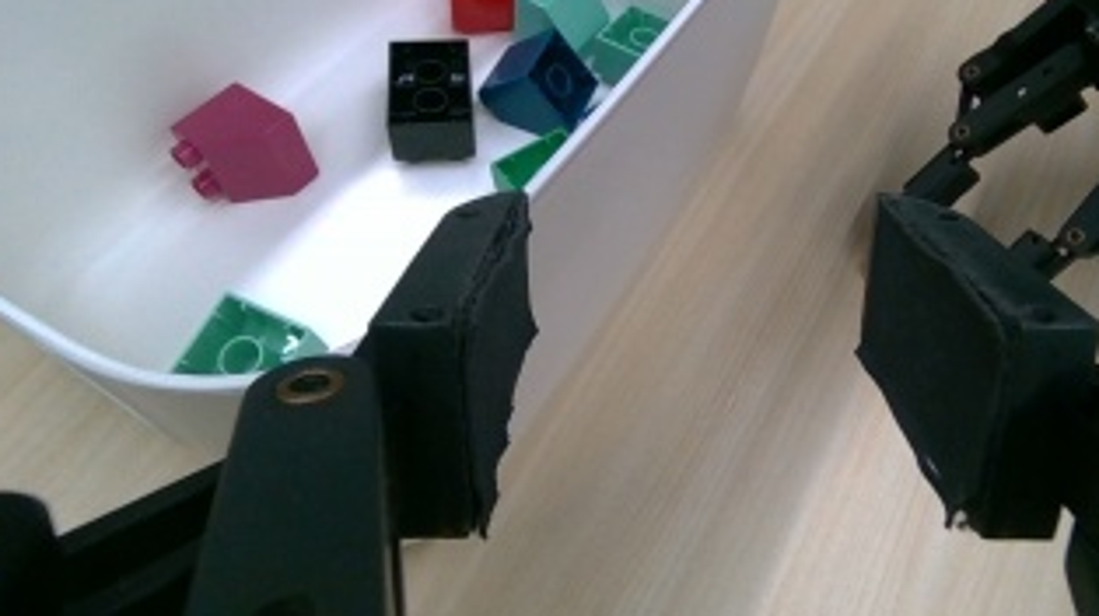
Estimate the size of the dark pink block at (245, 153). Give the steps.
Physical span ≈ 4.1 cm
Opposite edges: (209, 99), (275, 198)
Apparent span = √((275 − 209)² + (198 − 99)²) = 119 px
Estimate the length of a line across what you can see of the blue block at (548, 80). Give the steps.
Physical span ≈ 4.1 cm
Opposite edges: (506, 123), (575, 54)
Apparent span = √((575 − 506)² + (123 − 54)²) = 98 px
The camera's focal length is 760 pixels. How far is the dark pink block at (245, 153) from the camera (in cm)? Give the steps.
Distance = focal length × physical span / apparent span = 760 × 4.1 / 119 = 26.2 cm
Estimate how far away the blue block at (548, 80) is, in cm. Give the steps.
Distance = focal length × physical span / apparent span = 760 × 4.1 / 98 = 31.8 cm
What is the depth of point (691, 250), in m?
0.297
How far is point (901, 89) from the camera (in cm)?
36.3
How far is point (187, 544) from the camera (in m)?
0.064
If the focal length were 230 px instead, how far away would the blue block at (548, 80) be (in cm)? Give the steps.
Distance = focal length × physical span / apparent span = 230 × 4.1 / 98 = 9.6 cm
